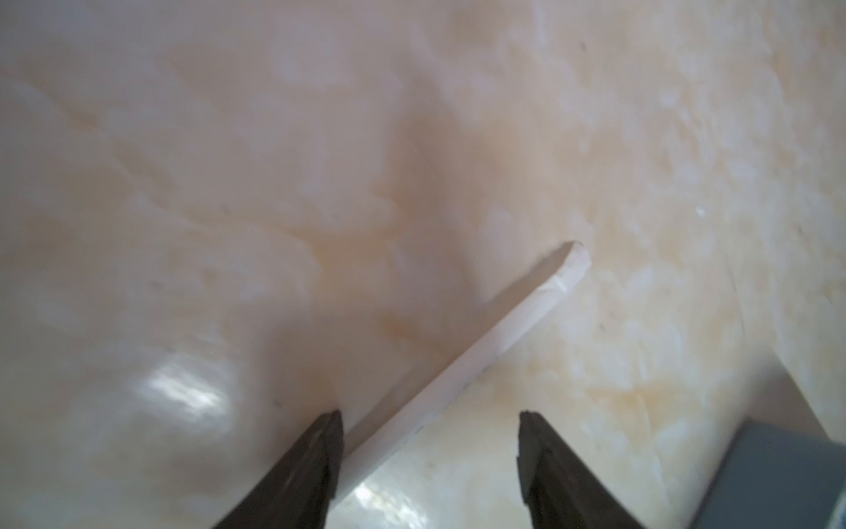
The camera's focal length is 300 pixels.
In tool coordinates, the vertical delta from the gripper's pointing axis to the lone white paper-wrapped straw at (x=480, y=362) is 0.006 metres up.
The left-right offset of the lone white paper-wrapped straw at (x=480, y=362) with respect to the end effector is 0.021 metres to the right.
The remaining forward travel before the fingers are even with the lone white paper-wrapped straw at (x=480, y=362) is 0.022 metres.
